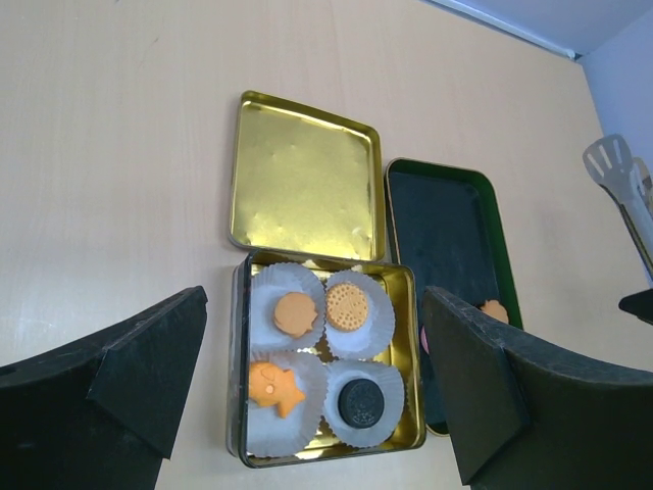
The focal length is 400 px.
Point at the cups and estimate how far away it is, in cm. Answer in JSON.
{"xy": [263, 298], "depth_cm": 36.8}
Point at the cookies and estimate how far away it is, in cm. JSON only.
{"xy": [347, 306], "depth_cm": 40.1}
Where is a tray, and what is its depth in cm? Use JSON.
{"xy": [444, 230], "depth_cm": 51.0}
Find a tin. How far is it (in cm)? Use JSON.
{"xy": [410, 337], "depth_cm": 39.9}
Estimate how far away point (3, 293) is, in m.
0.294
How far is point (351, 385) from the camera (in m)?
0.376
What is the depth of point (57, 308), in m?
0.306
